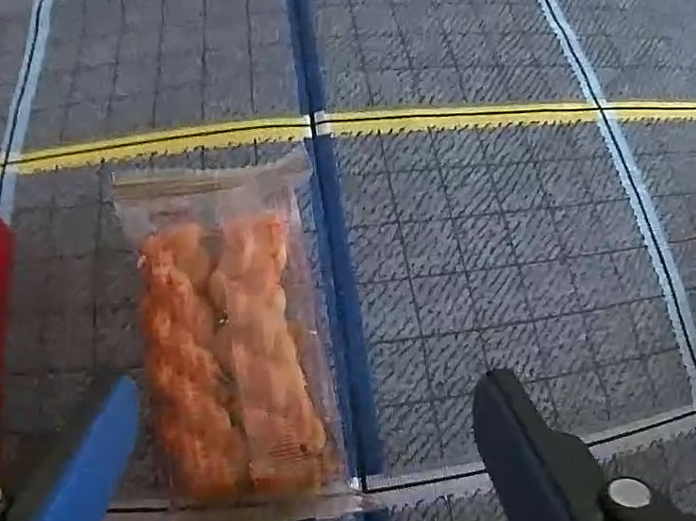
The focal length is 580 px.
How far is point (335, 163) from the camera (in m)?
0.17
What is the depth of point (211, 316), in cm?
13.3
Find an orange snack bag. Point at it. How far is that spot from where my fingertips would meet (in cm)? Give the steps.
Where the fingertips would meet: pixel (308, 378), depth ~ 13.1 cm
Orange snack bag: pixel (235, 362), depth ~ 12.7 cm
Ahead = object depth - fingertip depth = 12.7 - 13.1 = -0.4 cm
Right of the fingertips ~ -1.6 cm
Down from the fingertips ~ -0.4 cm
Distance = sqrt(ahead**2 + right**2 + down**2) = sqrt((-0.4)**2 + (-1.6)**2 + (-0.4)**2) = 1.7 cm
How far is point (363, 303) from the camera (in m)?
0.15
